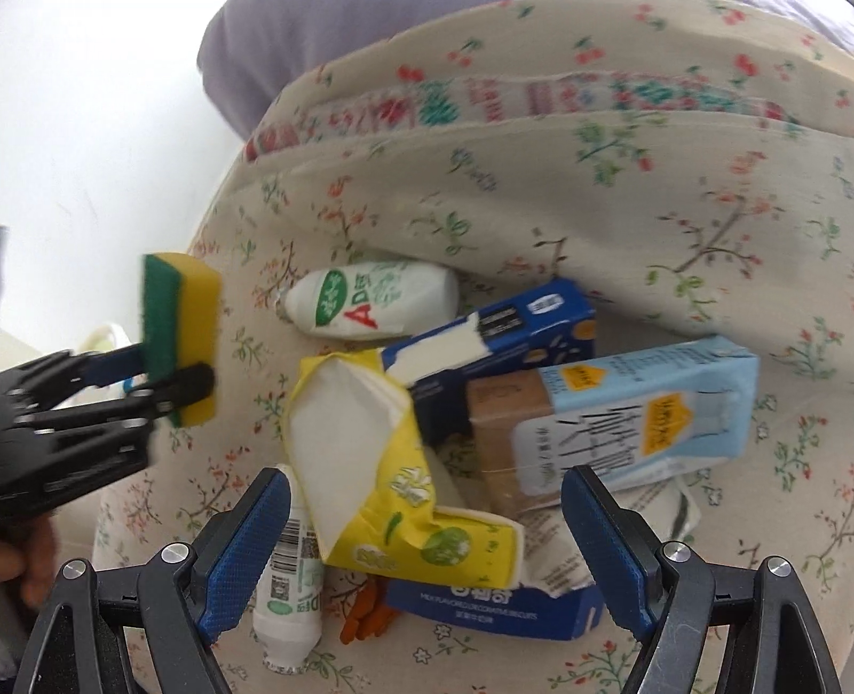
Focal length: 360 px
I need the actual distance from the blue box seen at [544, 326] to the bottle seen at [401, 297], not the on-screen one. Tell me briefly.

They're about 0.090 m apart.

In the real world, how wide is the bottle seen at [401, 297]? Tell me briefly.

Close to 0.046 m.

How far does the bottle seen at [401, 297] lie from the point of view of this shot? Tell me briefly.

0.197 m or so.

depth of the blue box seen at [544, 326]
Tell me briefly.

Approximately 0.131 m.

